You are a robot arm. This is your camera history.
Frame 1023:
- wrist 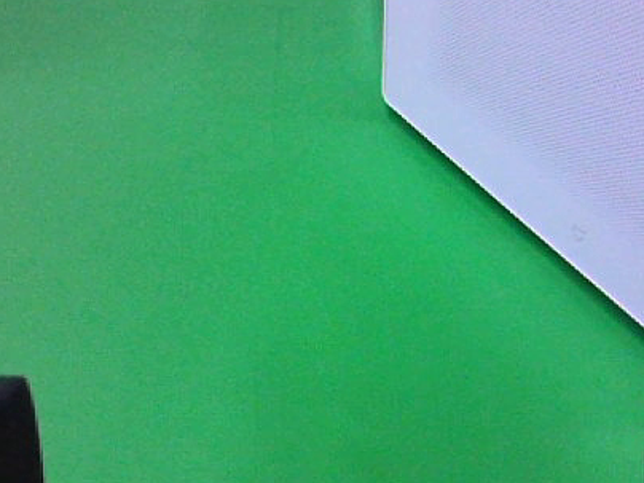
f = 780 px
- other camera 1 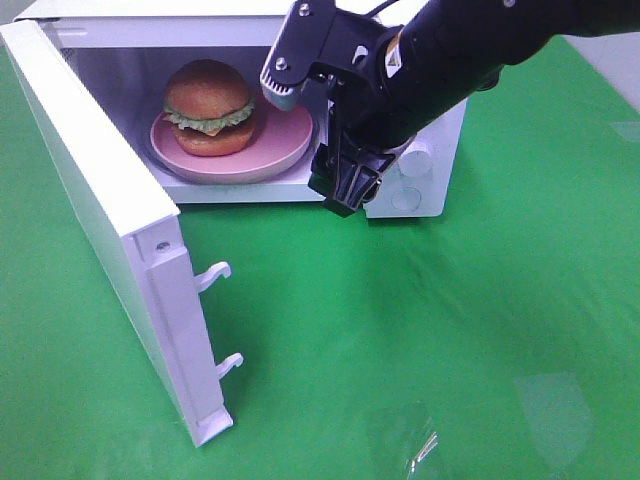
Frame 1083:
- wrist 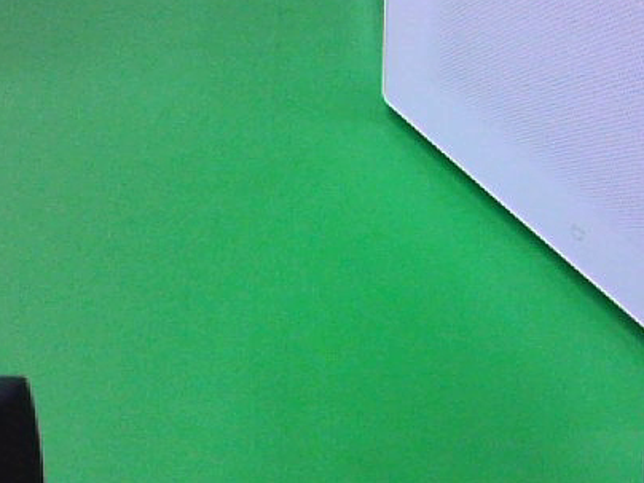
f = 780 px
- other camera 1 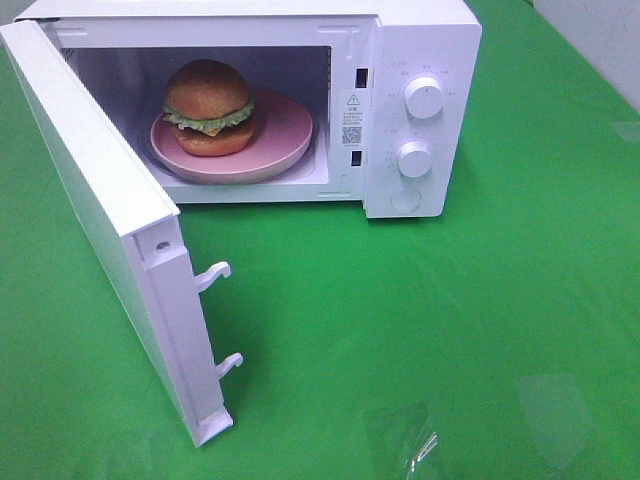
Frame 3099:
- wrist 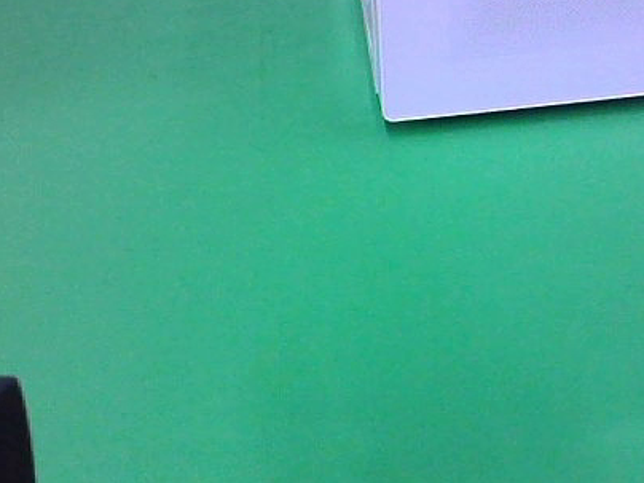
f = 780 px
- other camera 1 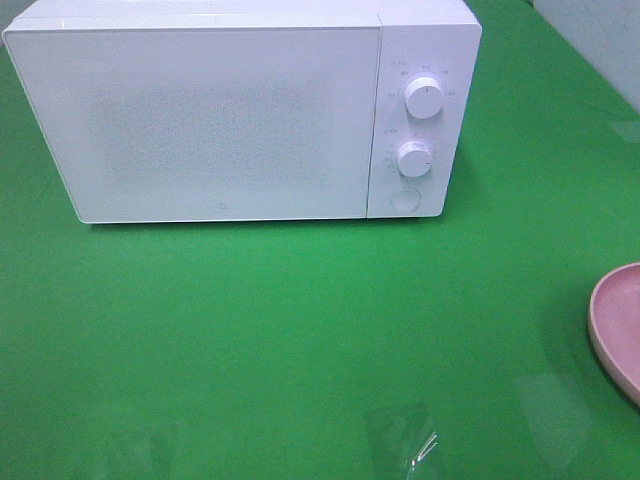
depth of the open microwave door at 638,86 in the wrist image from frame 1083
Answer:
351 mm
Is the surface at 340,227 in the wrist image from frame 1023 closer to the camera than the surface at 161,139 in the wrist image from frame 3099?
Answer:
yes
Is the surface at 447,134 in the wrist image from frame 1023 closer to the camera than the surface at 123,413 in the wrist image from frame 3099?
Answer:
no
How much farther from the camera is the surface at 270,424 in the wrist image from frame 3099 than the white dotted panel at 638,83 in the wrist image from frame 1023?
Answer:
64 mm
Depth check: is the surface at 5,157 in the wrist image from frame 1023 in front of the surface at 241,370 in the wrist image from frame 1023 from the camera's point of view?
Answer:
no
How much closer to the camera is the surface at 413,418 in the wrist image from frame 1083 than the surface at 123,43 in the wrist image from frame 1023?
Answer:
231 mm
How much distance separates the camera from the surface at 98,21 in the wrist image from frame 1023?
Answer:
656 mm
